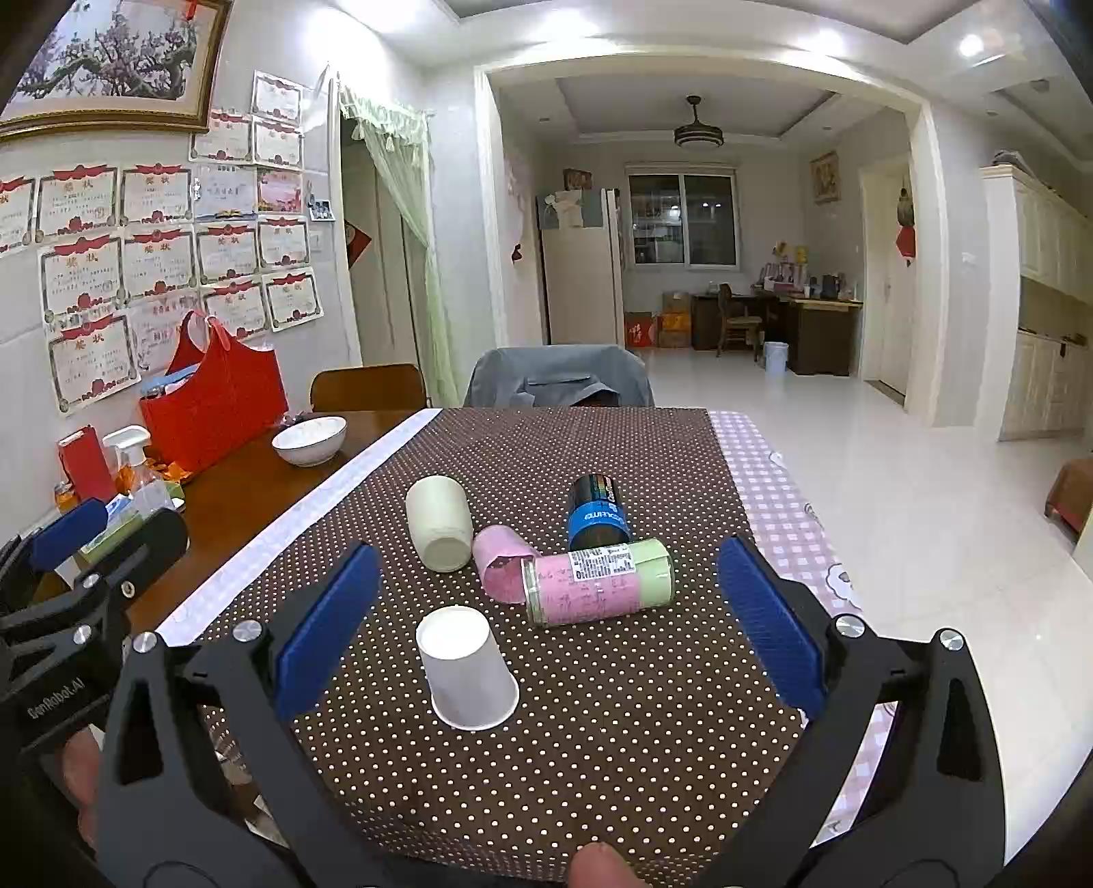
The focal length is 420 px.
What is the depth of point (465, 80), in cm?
200.0
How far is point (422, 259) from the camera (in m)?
2.38
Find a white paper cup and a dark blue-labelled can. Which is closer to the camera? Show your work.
White paper cup: pixel (476, 692), depth ≈ 25.3 cm
Dark blue-labelled can: pixel (598, 519), depth ≈ 42.2 cm
Compare the depths: 25.3 < 42.2
Closer to the camera: white paper cup
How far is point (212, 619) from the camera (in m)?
0.34
